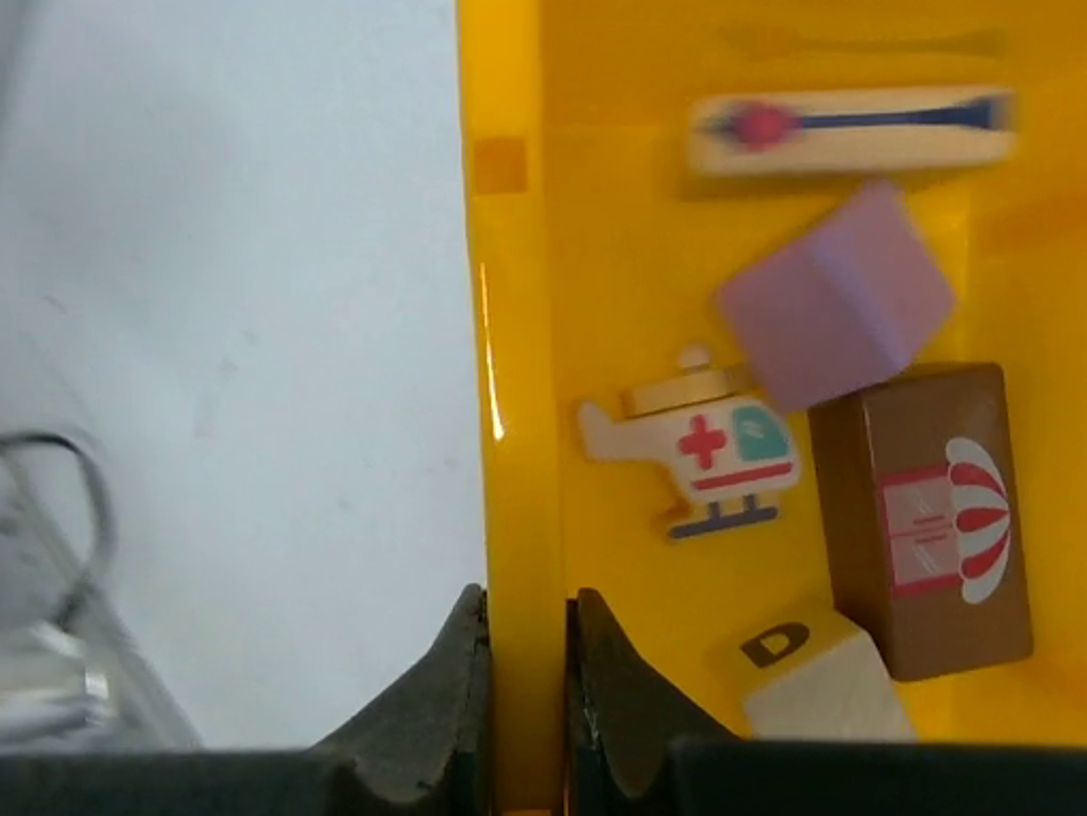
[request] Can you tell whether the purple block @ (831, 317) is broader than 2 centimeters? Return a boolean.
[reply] True
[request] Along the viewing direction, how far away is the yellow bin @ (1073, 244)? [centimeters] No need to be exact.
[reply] 19
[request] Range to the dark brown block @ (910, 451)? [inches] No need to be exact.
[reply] 8
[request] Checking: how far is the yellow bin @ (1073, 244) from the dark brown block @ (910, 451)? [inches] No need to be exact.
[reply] 2
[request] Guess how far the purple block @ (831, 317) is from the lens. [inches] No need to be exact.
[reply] 7
